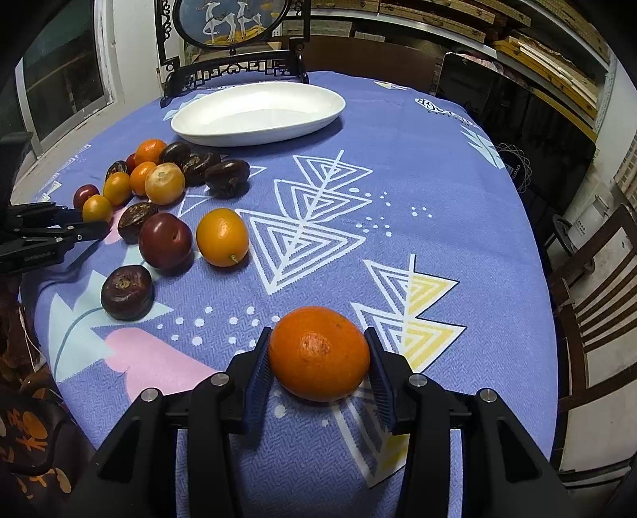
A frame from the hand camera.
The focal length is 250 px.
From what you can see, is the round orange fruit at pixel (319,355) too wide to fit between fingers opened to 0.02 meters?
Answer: yep
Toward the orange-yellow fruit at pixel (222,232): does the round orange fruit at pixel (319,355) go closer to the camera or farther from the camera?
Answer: farther
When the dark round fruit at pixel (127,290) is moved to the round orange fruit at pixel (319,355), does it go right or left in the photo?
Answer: right
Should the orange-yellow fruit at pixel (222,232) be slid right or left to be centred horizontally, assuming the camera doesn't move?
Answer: right
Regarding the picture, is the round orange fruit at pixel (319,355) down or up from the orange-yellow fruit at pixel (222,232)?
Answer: down
